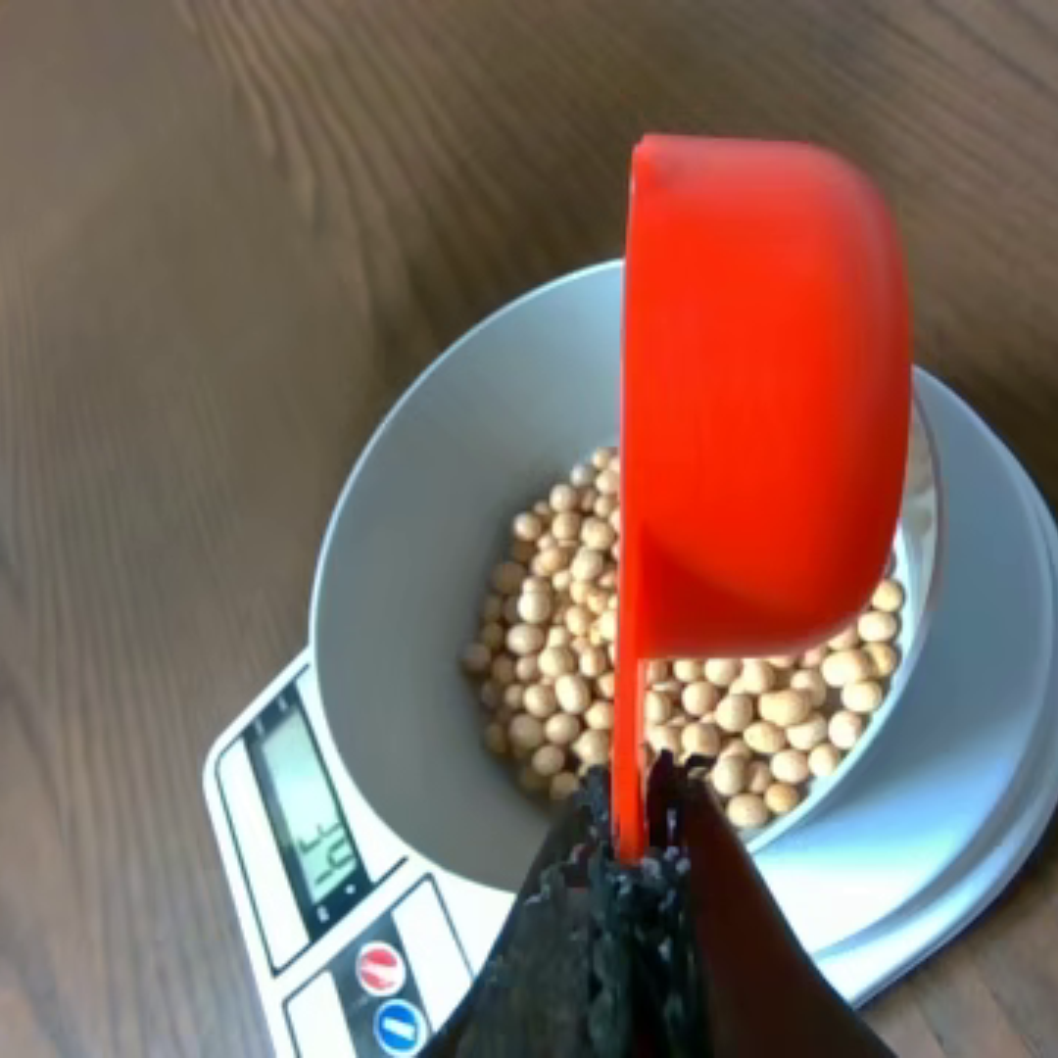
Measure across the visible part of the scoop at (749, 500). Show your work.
Actual size ≈ 2.9 cm
Edge pixels: (625, 497), (898, 504)
Size in pixels = √((898 - 625)² + (504 - 497)²) = 273 px
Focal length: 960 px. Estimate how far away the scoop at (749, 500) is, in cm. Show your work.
Distance from the camera = focal length × actual size / size in pixels = 960 × 2.9 / 273 = 10.2 cm
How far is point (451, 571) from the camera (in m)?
0.211
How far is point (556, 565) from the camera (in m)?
0.209
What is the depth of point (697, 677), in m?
0.185
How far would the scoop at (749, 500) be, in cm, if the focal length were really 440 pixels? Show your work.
Distance from the camera = focal length × actual size / size in pixels = 440 × 2.9 / 273 = 4.7 cm
